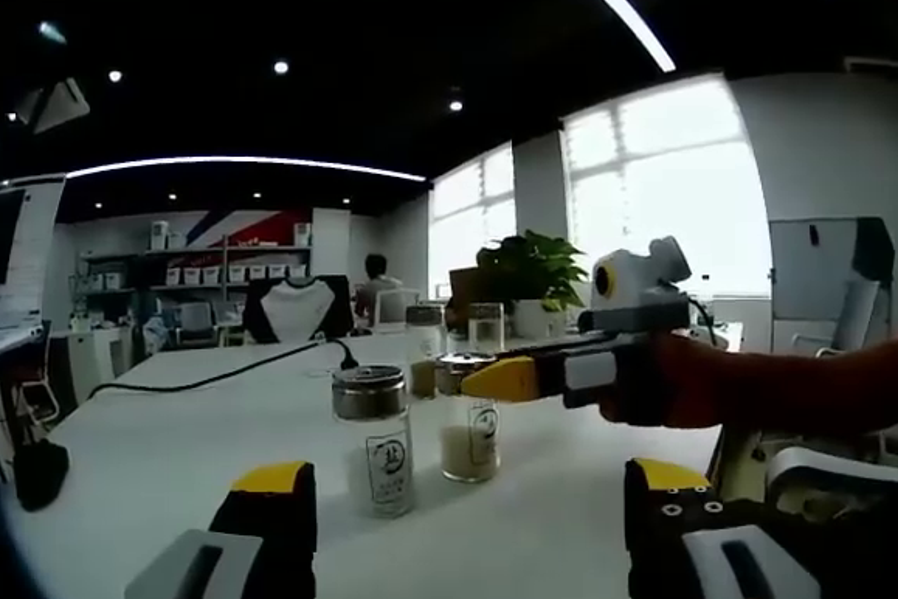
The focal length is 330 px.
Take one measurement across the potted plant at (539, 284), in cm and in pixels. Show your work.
Real span ~ 32.2 cm
Edge pixels: (502, 241), (563, 311)
Span in the image = sqrt((563 - 502)**2 + (311 - 241)**2) = 93 px
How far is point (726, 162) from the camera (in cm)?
159.9
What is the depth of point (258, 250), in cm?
411.6
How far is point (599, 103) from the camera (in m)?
2.296
